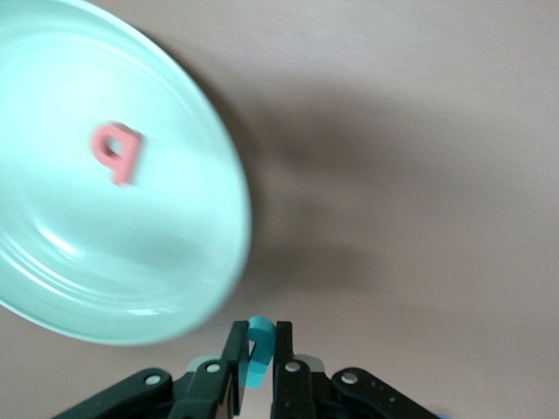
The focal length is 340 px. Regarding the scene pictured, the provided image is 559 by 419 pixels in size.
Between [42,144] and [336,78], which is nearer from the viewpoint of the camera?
[336,78]

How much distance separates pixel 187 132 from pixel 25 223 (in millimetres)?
131

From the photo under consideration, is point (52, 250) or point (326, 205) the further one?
point (52, 250)

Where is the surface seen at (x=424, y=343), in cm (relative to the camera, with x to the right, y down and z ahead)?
(9.7, 8.9, 23.1)

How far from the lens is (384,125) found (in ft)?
0.573

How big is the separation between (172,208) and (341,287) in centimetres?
11.6

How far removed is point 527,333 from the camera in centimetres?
21.8

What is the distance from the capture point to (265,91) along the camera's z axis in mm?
174

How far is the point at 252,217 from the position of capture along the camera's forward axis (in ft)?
0.669

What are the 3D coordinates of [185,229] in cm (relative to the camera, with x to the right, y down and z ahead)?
(-5.8, 1.0, 20.4)

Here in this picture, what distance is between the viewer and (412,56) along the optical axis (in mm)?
160

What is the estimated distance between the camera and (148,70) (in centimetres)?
16.3

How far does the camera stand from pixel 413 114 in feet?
0.561

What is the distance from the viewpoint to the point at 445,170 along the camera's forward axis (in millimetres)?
181

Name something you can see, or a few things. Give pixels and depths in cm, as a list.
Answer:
- green plate [210,263]: 19.9 cm

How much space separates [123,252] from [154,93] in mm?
104

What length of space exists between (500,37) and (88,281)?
27.3 cm
